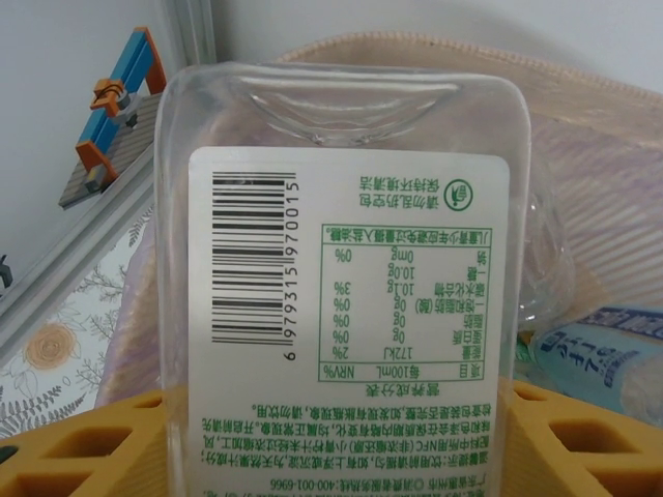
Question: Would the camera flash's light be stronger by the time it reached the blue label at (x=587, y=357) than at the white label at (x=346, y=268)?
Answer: no

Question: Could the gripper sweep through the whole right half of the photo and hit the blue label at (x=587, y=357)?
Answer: yes

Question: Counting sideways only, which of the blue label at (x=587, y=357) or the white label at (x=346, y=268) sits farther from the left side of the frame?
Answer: the blue label

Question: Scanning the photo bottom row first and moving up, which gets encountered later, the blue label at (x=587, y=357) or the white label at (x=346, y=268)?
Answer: the white label

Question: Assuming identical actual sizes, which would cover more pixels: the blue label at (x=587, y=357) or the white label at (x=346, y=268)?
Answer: the white label

